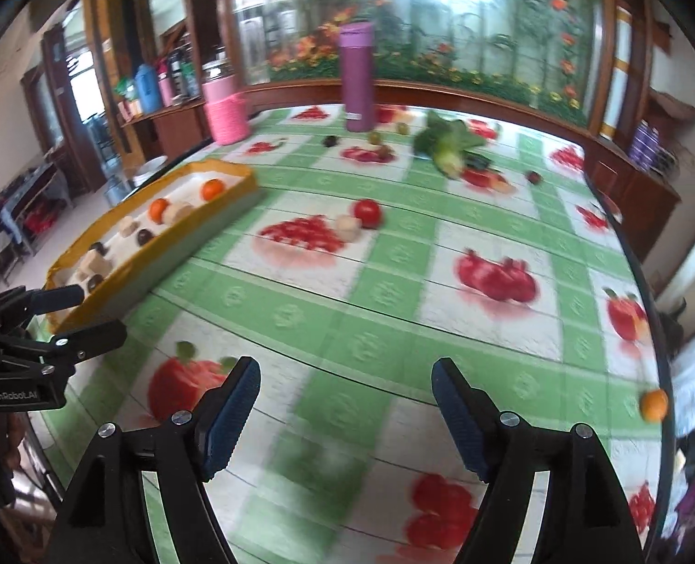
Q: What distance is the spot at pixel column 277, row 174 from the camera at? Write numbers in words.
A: three hundred seventy-nine millimetres
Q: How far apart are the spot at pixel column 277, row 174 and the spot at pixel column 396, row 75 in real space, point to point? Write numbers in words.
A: one thousand forty-five millimetres
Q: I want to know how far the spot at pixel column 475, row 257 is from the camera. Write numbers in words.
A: two hundred fifty-seven millimetres
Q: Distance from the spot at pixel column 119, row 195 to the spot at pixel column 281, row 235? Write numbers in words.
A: two thousand four hundred fifty-two millimetres
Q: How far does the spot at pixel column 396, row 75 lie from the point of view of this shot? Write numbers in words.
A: one thousand eight millimetres
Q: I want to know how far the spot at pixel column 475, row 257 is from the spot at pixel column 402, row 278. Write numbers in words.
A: eighty-one millimetres
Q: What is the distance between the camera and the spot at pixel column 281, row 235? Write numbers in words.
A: two hundred eighty-four millimetres
